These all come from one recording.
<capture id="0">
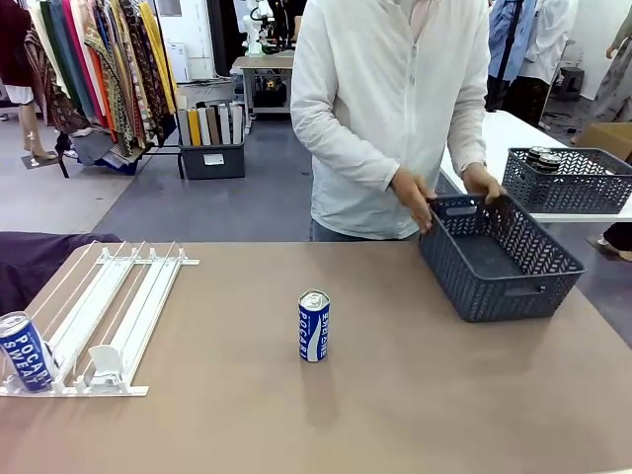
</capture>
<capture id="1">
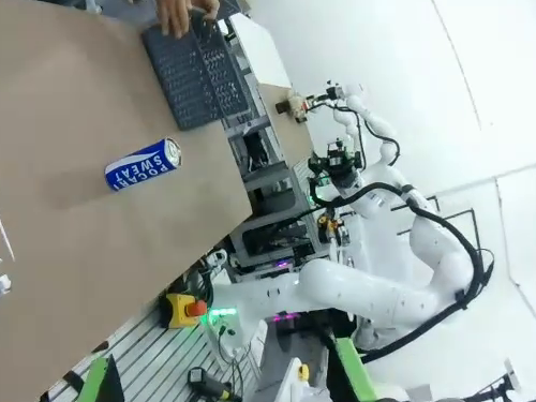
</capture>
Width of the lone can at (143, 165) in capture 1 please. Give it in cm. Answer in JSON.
{"result_cm": 4.8}
